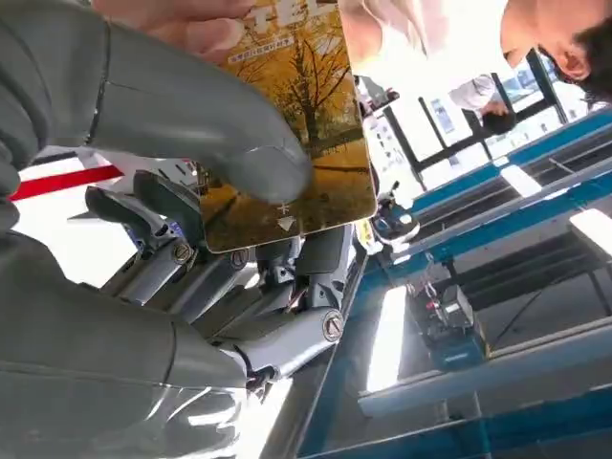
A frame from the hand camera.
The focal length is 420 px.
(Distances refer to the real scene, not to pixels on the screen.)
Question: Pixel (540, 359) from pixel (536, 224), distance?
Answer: Looks like 1.69 m.

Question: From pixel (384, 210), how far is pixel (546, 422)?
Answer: Looks like 1.20 m.

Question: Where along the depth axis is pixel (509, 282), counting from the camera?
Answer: I'd estimate 3.21 m.

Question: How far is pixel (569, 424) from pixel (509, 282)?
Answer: My estimate is 1.53 m.

